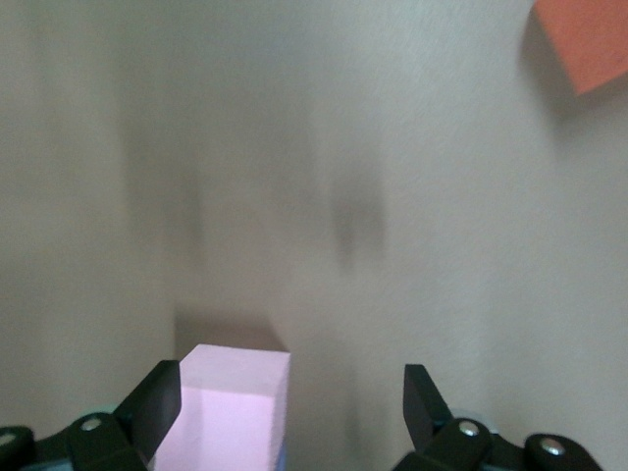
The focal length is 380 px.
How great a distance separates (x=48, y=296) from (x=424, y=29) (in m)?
0.301

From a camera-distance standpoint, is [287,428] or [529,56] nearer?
[529,56]

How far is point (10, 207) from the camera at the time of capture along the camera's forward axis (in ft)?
0.840

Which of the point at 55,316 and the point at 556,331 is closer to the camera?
the point at 556,331

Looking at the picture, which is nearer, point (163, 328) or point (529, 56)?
point (529, 56)

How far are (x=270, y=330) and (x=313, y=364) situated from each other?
3.6 centimetres

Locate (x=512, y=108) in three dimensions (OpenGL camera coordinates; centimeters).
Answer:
(11.7, 7.9, -22.6)

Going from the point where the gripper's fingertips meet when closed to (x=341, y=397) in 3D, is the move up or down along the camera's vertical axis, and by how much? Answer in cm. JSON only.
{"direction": "down", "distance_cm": 4.2}

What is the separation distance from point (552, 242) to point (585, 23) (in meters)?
0.120

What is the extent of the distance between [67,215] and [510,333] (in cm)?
30.0

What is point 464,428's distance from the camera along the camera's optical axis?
4.10 inches

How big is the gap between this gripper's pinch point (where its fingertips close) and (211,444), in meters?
0.066

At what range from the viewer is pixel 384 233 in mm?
238

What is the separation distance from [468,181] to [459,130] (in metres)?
0.031

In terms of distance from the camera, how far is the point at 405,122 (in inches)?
9.12

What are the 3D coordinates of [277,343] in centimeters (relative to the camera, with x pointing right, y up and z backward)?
(-2.6, -6.8, -25.0)

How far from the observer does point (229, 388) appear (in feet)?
0.638

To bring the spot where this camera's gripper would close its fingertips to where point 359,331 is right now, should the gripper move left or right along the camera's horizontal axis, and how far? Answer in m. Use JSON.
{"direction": "right", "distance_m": 0.038}

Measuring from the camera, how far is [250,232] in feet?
0.804

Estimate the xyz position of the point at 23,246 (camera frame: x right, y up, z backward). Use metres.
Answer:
(-0.201, -0.005, -0.258)

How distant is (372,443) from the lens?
9.84 inches

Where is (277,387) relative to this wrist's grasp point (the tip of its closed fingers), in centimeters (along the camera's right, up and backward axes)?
(-1.1, -1.6, -3.8)

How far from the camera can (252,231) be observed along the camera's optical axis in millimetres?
245

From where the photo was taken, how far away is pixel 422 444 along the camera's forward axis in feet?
0.388

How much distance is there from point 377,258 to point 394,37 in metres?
0.134
